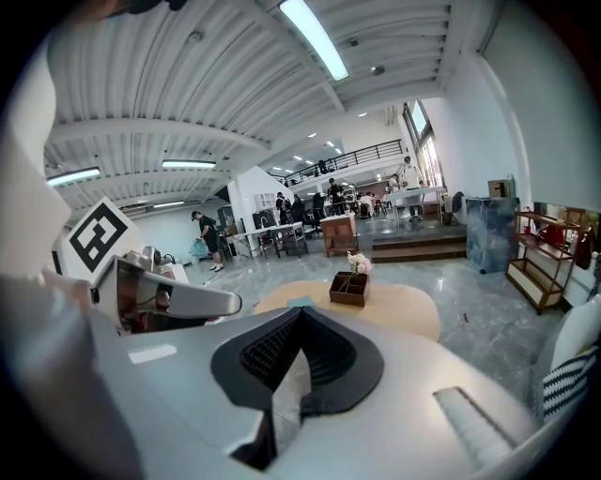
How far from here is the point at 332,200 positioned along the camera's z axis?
3875 millimetres

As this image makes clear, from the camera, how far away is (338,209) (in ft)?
12.565

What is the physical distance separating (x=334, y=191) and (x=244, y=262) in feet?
10.742

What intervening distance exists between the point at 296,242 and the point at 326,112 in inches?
108.23

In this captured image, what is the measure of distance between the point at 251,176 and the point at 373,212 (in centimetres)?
441.2

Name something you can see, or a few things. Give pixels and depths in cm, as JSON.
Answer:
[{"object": "table", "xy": [404, 304], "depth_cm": 54.9}]

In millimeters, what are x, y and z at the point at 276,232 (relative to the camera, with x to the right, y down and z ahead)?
(-687, -132, 3724)

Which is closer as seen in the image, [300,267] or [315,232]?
[300,267]

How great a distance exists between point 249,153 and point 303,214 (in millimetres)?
2170

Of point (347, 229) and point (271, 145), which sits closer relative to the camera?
point (347, 229)

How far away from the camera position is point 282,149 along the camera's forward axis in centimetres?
293.0

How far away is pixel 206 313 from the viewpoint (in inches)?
4.01

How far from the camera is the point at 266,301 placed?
883 millimetres

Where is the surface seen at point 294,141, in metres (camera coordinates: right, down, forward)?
(-0.169, -2.068, 2.664)

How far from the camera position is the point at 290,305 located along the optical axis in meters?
0.773

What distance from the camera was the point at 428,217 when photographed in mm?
2661

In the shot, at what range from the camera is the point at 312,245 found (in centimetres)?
340.7

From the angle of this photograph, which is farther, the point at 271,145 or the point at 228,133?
the point at 271,145
